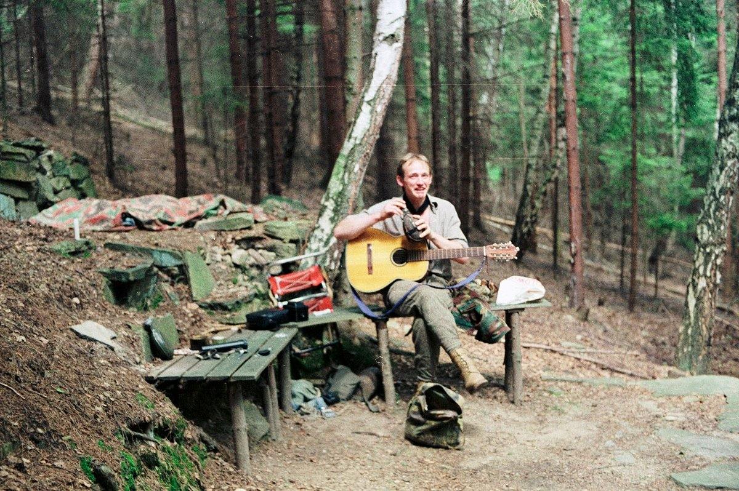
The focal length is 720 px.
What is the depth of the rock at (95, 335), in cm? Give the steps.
Edges: (70, 327), (120, 347)
Actual size ≈ 34.7 cm
Size in pixels = sqrt((120 - 70)^2 + (347 - 327)^2) = 54 px
Depth = focal length * actual size / size in pixels = 720 * 34.7 / 54 = 462.7 cm
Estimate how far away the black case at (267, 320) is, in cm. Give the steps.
Edges: (246, 319), (289, 318)
Actual size ≈ 35.3 cm
Size in pixels = sqrt((289 - 246)^2 + (319 - 318)^2) = 43 px
Depth = focal length * actual size / size in pixels = 720 * 35.3 / 43 = 591.1 cm
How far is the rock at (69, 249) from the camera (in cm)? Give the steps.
Edges: (51, 251), (95, 245)
Actual size ≈ 37.2 cm
Size in pixels = sqrt((95 - 51)^2 + (251 - 245)^2) = 44 px
Depth = focal length * actual size / size in pixels = 720 * 37.2 / 44 = 608.7 cm
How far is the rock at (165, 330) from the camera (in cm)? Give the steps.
Edges: (165, 314), (174, 349)
Actual size ≈ 26.8 cm
Size in pixels = sqrt((174 - 165)^2 + (349 - 314)^2) = 36 px
Depth = focal length * actual size / size in pixels = 720 * 26.8 / 36 = 536.0 cm
